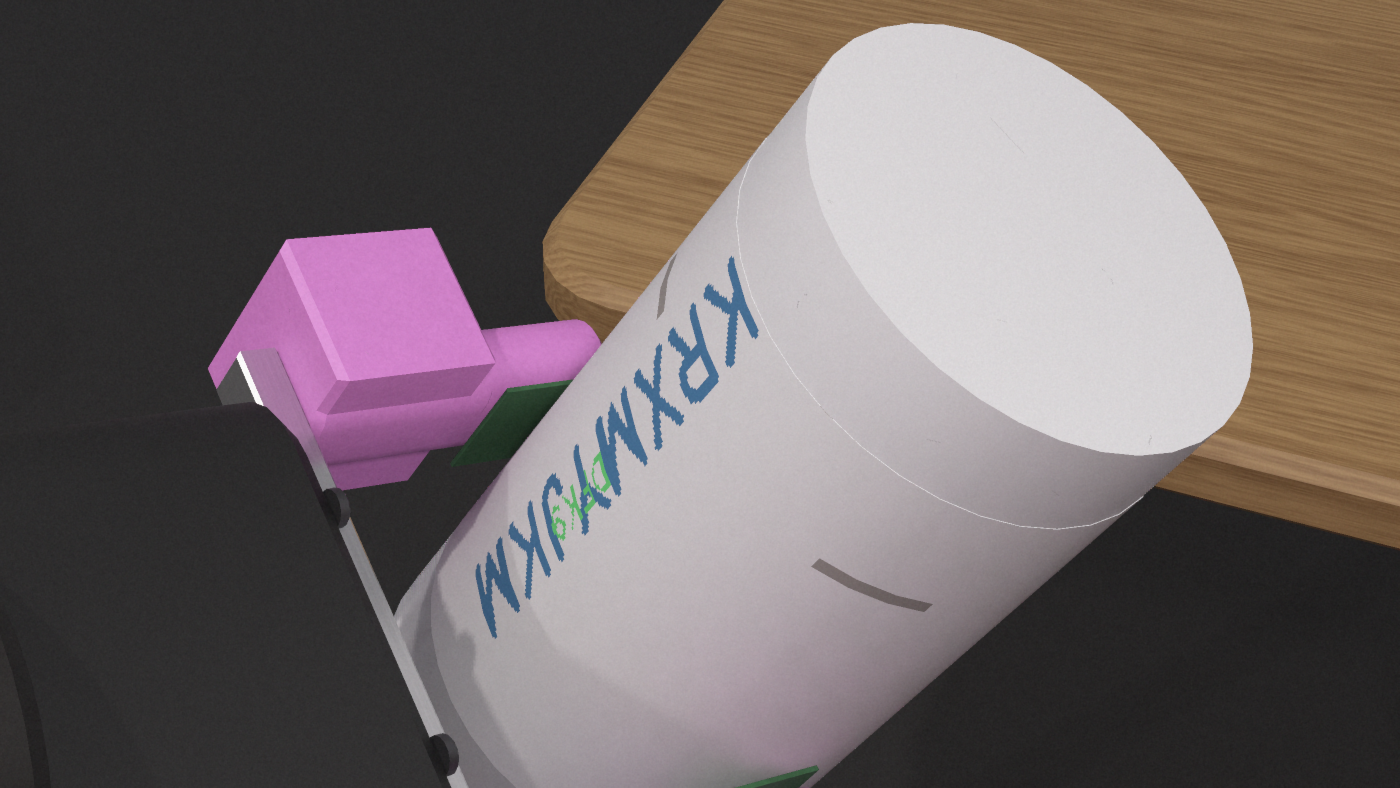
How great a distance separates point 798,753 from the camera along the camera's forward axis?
1.014 feet

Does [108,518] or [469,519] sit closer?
[108,518]

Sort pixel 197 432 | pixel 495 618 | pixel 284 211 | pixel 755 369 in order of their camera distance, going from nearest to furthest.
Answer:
pixel 755 369 → pixel 197 432 → pixel 495 618 → pixel 284 211

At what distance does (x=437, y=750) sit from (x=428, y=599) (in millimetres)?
49

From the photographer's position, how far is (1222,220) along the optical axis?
0.951 metres

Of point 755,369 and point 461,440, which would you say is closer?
point 755,369

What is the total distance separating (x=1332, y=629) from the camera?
143.4 cm

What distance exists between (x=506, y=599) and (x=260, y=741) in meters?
0.048

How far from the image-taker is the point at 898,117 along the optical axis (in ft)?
0.904

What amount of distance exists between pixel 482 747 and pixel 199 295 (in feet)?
4.557

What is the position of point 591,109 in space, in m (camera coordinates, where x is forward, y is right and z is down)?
(1.857, -0.081, -0.213)

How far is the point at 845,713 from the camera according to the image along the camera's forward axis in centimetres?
30.2

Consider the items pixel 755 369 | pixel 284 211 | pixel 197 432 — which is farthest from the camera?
pixel 284 211

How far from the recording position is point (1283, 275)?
923mm

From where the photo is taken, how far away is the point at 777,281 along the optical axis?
266mm

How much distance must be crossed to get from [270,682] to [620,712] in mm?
47

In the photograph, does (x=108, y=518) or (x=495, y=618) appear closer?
(x=108, y=518)

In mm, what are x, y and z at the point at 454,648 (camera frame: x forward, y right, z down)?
(324, -32, 33)

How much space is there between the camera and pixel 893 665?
293 millimetres

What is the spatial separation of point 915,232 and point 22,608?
0.104m

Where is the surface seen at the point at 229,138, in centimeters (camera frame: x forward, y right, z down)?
(182.1, -34.5, -18.8)

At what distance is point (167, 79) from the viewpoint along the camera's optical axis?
1883 mm

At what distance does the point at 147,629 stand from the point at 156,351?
4.537 ft
